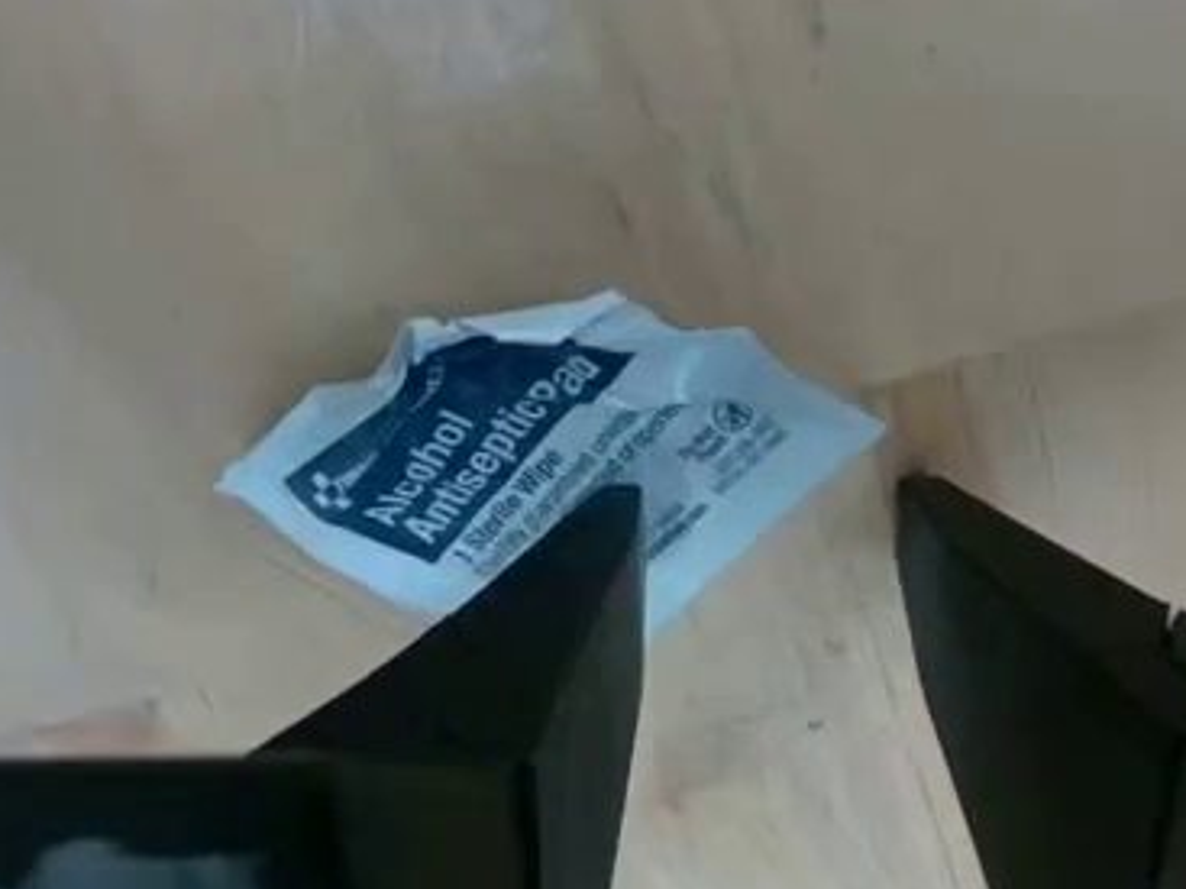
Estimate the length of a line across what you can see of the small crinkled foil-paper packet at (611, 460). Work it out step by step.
Physical size ≈ 4.7 cm
Opposite edges: (271, 430), (824, 479)
Size in the image = √((824 − 271)² + (479 − 430)²) = 555 px
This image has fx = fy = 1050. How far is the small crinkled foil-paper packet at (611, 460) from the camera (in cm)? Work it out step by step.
Distance = focal length × physical size ÷ size in the image = 1050 × 4.7 ÷ 555 = 8.9 cm
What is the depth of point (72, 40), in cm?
7.1
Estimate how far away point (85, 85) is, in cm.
7.2
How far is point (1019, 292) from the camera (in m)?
0.082
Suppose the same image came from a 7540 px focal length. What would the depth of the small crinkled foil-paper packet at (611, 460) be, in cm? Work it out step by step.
Distance = focal length × physical size ÷ size in the image = 7540 × 4.7 ÷ 555 = 63.9 cm
